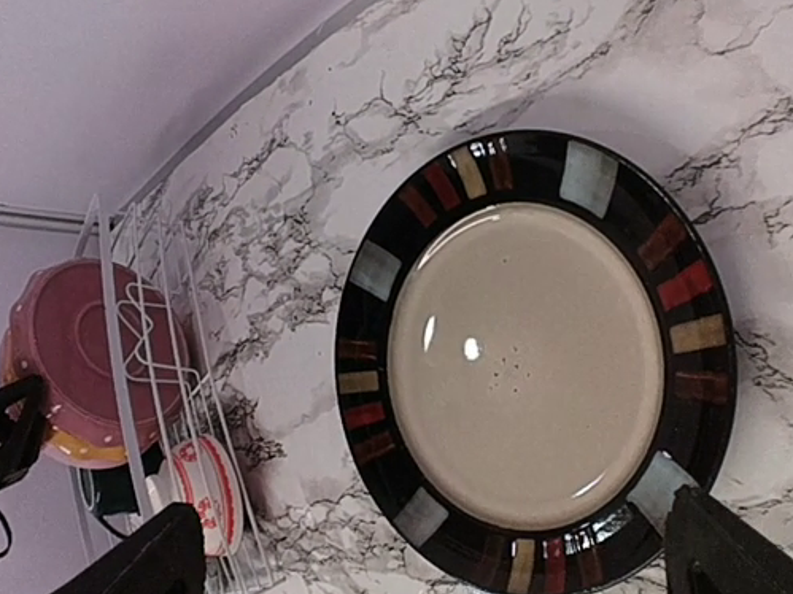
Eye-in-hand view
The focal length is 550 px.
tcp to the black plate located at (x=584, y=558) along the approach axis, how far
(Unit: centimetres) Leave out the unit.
6.7
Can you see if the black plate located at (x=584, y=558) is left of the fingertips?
No.
